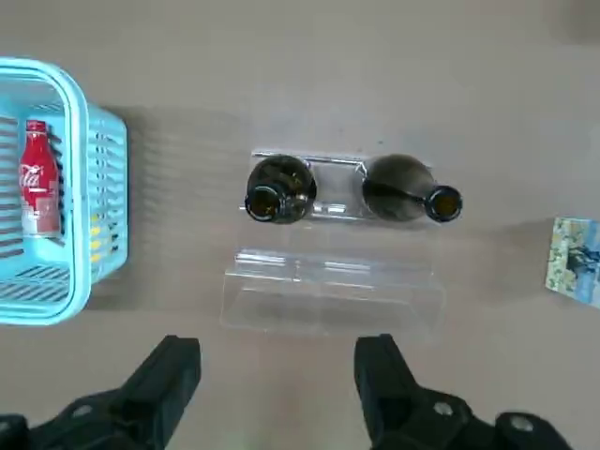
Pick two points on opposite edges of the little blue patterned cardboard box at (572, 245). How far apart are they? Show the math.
Physical size ≈ 12.2 cm
Edges: (572, 218), (572, 297)
Size in pixels = 297 - 218 = 79 px
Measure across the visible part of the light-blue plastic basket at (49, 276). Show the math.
Physical size ≈ 30.2 cm
Edges: (63, 71), (63, 320)
Size in pixels = 320 - 71 = 249 px
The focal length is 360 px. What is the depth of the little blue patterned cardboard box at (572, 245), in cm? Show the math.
Depth = focal length · physical size / size in pixels = 360 · 12.2 / 79 = 55.6 cm
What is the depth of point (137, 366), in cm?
65.3
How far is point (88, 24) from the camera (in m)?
0.573
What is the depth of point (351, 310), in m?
0.626
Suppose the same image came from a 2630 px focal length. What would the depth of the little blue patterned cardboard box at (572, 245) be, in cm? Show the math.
Depth = focal length · physical size / size in pixels = 2630 · 12.2 / 79 = 406.2 cm
